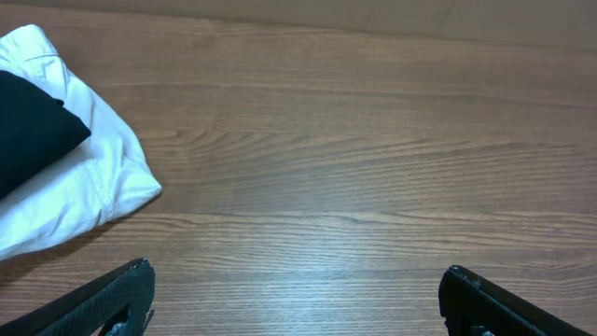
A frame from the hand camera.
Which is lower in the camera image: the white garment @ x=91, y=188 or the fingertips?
The fingertips.

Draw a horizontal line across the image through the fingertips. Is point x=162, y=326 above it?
No.

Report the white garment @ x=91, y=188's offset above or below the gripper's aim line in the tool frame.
3.2 in down.

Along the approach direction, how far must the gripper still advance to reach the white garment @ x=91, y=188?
7.8 in.

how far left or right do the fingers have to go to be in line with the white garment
8.4 in left.

